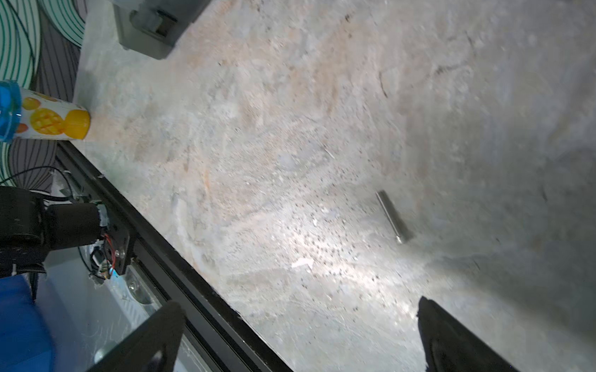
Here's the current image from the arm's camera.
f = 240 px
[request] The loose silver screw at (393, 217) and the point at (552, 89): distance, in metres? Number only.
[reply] 0.104
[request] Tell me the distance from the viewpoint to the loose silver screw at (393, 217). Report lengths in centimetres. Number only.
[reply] 16.6
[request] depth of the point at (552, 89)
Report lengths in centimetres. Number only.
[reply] 12.6
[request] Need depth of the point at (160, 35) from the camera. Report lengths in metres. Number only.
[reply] 0.283
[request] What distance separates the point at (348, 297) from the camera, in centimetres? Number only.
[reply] 18.2
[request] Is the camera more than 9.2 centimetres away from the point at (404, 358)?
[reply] yes
